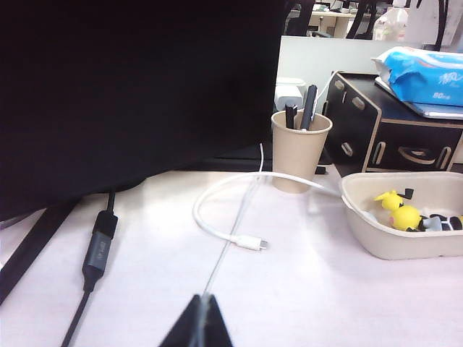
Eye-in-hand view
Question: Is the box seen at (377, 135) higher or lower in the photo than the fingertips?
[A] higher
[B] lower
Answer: A

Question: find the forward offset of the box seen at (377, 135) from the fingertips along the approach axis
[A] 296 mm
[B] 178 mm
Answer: A

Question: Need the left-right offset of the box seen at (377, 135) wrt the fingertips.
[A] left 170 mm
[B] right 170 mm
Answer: B

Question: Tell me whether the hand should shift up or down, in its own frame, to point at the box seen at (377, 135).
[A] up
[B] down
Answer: B

